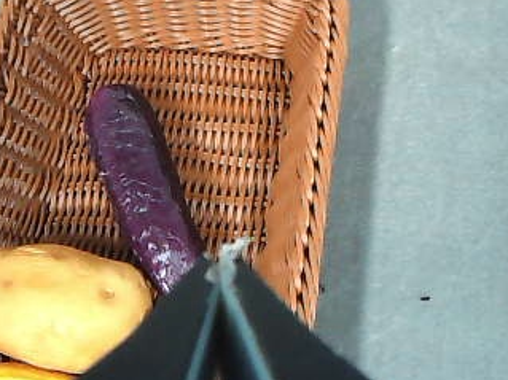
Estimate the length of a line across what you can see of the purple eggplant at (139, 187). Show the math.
Real size ≈ 3.6 cm
Opposite edges: (110, 199), (175, 174)
Size in the image = √((175 - 110)² + (199 - 174)²) = 70 px
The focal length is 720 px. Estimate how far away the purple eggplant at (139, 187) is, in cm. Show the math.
Depth = focal length · real size / size in the image = 720 · 3.6 / 70 = 37.0 cm
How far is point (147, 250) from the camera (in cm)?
35.5
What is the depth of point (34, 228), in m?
0.40
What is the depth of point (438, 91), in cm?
41.3
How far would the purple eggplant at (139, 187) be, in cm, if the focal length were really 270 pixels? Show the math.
Depth = focal length · real size / size in the image = 270 · 3.6 / 70 = 13.9 cm
